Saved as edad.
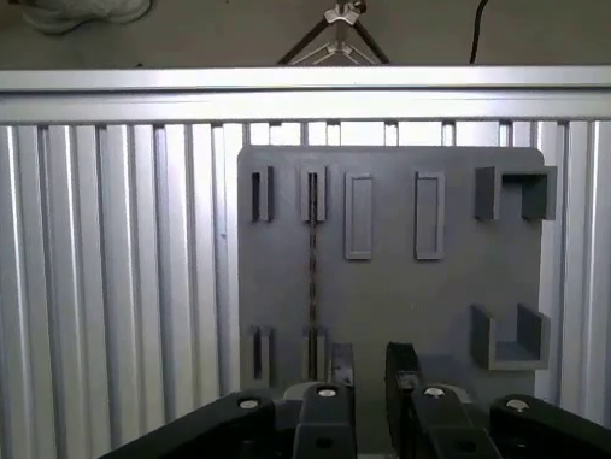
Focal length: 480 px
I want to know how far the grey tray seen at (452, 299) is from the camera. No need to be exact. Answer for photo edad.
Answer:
~13 inches
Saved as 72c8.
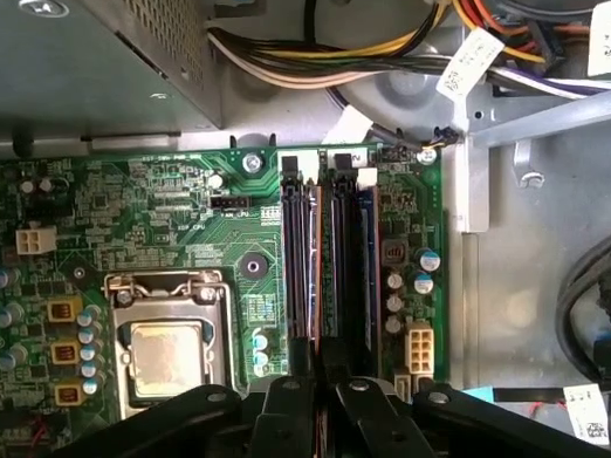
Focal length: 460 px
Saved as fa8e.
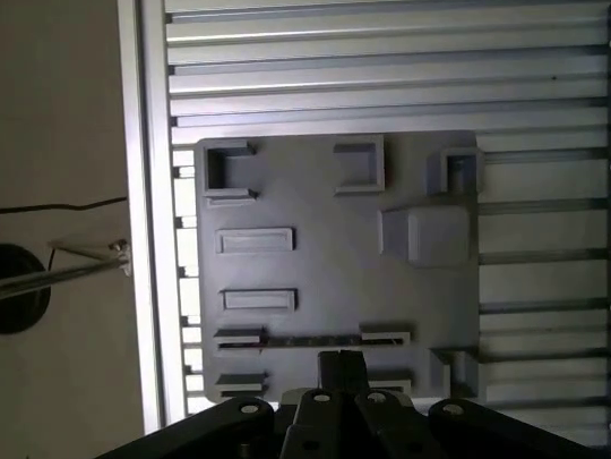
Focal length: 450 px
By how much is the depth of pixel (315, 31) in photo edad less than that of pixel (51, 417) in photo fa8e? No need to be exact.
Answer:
13 inches
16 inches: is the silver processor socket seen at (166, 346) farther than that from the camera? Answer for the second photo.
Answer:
no
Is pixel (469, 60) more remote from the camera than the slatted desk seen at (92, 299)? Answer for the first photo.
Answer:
yes
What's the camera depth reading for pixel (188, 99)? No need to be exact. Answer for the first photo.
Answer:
~13 inches
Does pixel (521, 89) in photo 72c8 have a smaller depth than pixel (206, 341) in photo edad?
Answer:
yes
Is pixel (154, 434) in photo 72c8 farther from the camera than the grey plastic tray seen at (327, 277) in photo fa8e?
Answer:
no
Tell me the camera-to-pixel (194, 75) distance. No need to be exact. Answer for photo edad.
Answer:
~13 inches
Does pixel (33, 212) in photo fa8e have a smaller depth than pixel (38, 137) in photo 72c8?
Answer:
no
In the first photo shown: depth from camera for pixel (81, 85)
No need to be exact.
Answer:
~13 inches
